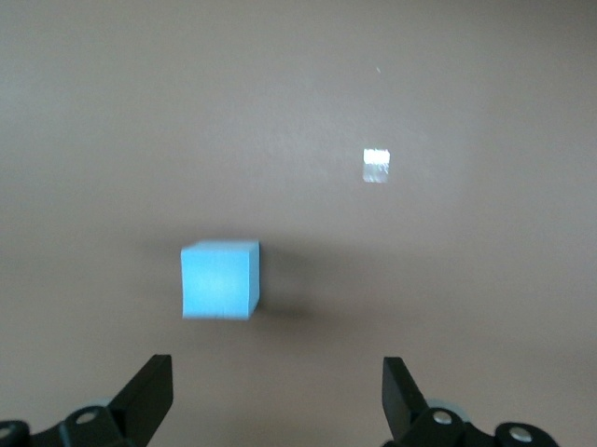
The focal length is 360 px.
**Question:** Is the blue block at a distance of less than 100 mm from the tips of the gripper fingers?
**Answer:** no

